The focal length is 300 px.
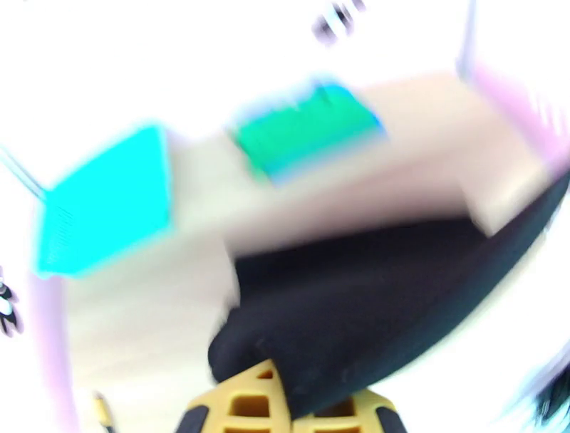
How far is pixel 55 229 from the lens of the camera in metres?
0.511

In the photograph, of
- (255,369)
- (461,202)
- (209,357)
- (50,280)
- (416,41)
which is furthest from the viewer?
(416,41)

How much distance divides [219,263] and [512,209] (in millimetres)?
540

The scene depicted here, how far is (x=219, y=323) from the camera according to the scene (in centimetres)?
42.5

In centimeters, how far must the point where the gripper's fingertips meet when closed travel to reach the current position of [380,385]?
32.9

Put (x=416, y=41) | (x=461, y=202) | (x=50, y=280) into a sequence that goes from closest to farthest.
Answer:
(x=461, y=202)
(x=50, y=280)
(x=416, y=41)

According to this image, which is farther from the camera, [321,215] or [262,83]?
[262,83]

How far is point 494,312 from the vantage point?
1.172ft

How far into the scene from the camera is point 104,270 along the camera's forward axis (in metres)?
0.507

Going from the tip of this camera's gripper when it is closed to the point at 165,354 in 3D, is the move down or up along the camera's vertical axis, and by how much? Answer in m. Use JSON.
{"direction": "down", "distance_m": 0.161}

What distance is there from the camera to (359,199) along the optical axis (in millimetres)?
497

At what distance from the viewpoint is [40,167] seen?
1.672 ft

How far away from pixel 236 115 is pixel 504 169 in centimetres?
59.3

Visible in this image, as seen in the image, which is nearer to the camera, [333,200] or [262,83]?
[333,200]

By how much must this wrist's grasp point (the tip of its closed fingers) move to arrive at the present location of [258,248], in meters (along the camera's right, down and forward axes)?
(-0.050, -0.007, 0.390)

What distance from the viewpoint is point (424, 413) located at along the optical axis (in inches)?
12.17

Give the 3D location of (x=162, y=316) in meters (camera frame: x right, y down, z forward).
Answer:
(-0.207, 0.155, 0.443)

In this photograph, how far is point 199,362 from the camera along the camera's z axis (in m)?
0.397

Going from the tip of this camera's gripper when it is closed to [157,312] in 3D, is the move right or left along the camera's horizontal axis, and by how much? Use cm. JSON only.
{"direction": "left", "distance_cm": 22.2}

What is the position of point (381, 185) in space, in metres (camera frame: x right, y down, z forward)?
(0.162, -0.064, 0.503)

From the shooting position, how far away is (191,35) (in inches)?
17.73

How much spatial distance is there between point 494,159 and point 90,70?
827mm

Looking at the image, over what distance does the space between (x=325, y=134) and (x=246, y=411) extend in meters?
0.494

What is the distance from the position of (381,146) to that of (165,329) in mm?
510

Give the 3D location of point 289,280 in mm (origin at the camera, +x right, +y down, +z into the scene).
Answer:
(2, 88, 446)

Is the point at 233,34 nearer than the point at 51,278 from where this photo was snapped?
Yes

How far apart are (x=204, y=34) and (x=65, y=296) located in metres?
0.611
